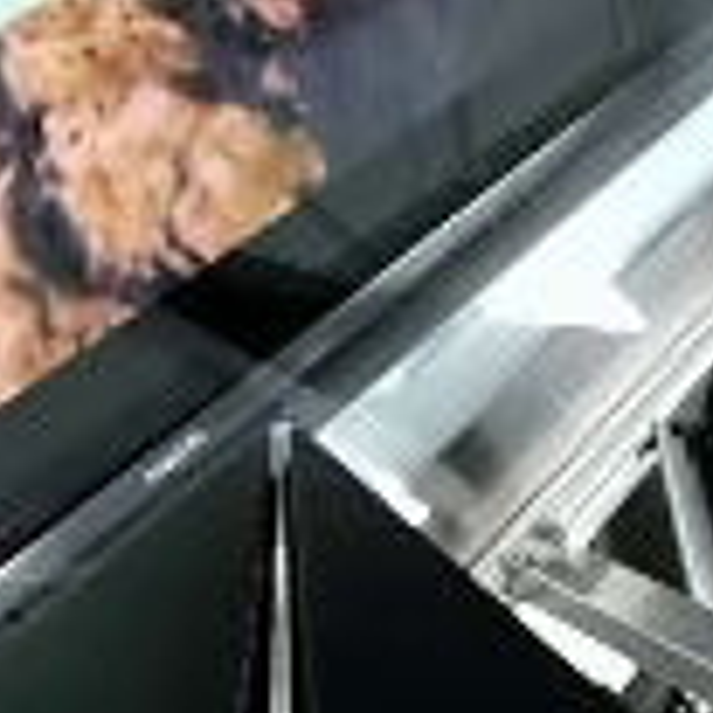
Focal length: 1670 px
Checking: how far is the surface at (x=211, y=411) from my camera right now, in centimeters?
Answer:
56.4 cm
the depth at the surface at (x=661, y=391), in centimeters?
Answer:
74.5 cm
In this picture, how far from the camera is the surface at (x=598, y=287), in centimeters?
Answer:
72.3 cm
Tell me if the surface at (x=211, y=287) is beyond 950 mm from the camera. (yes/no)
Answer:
no
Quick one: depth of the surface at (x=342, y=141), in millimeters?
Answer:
626 mm
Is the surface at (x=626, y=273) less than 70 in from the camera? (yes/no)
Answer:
yes
